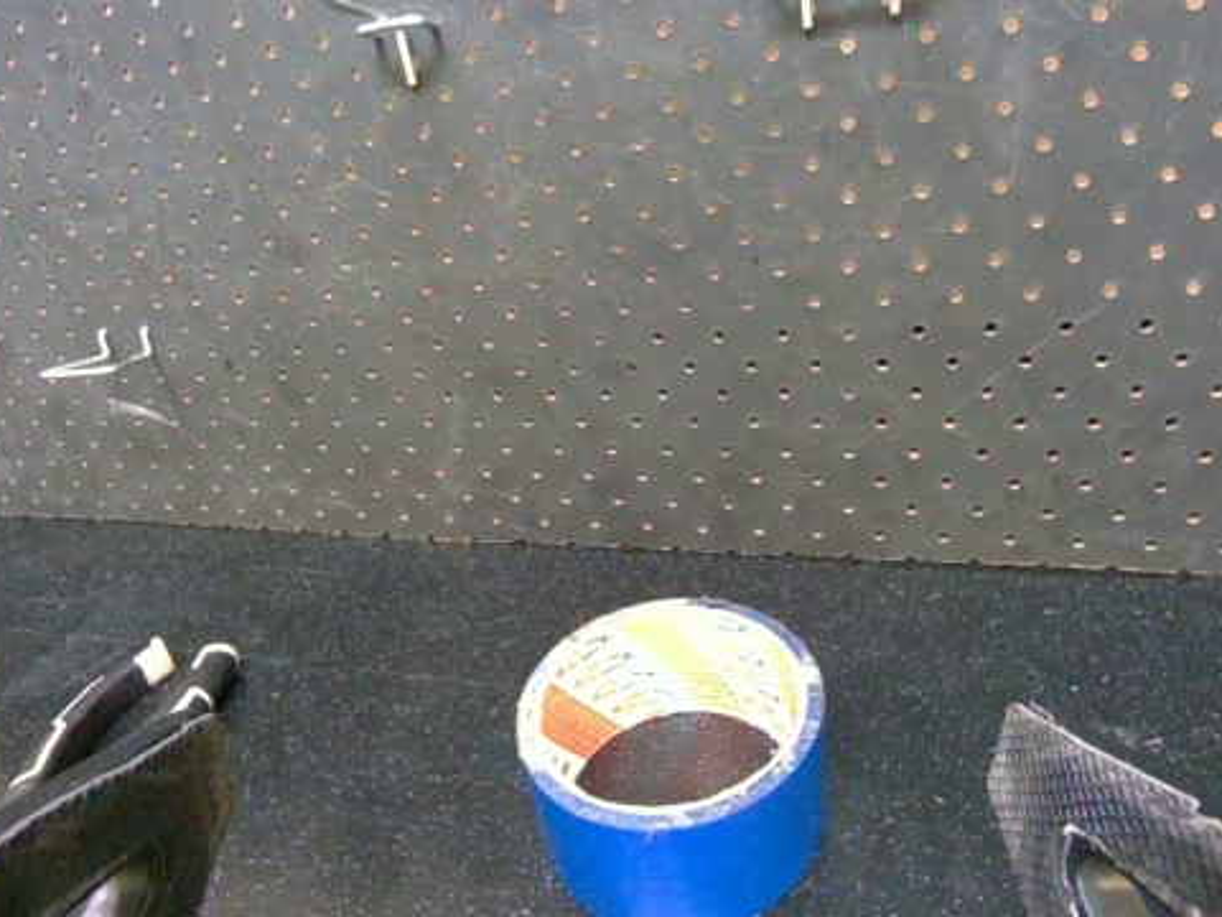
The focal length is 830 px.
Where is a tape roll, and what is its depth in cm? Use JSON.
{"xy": [670, 722], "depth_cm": 29.5}
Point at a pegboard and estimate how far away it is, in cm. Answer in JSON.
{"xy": [935, 284], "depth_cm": 30.6}
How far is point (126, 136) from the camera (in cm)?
38.9
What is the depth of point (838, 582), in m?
0.352
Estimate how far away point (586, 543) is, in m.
0.407
